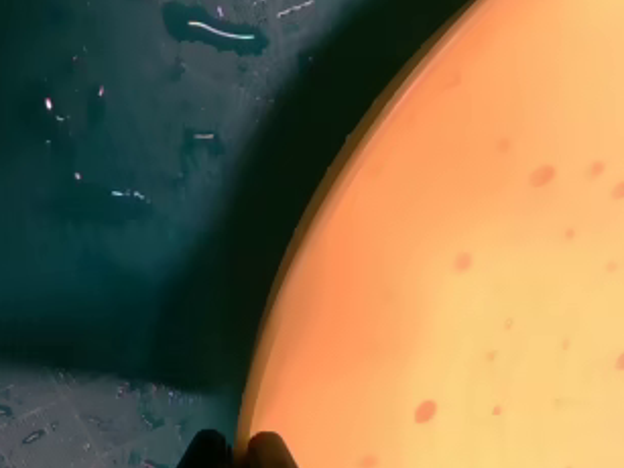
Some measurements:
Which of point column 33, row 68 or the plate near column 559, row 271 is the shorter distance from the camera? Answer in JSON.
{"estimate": "point column 33, row 68"}
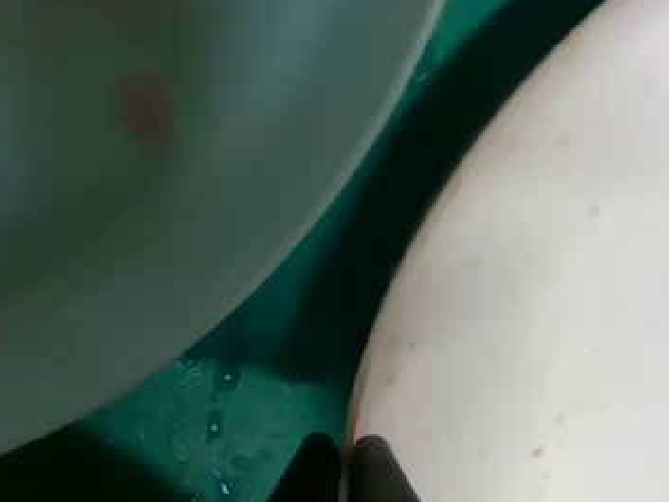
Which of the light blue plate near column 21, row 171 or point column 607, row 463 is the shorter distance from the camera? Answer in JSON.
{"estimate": "light blue plate near column 21, row 171"}
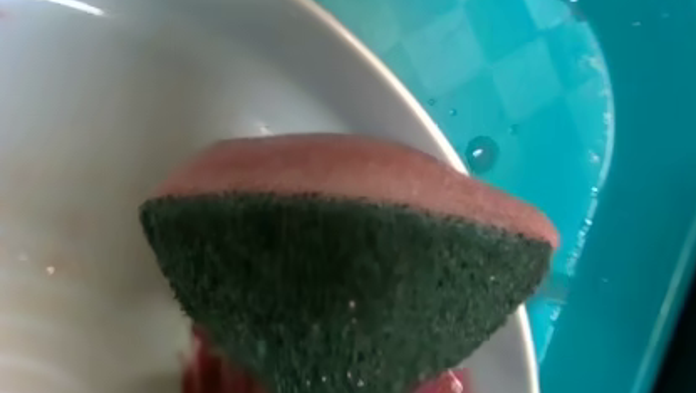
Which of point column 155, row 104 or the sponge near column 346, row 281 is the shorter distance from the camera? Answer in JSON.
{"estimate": "sponge near column 346, row 281"}
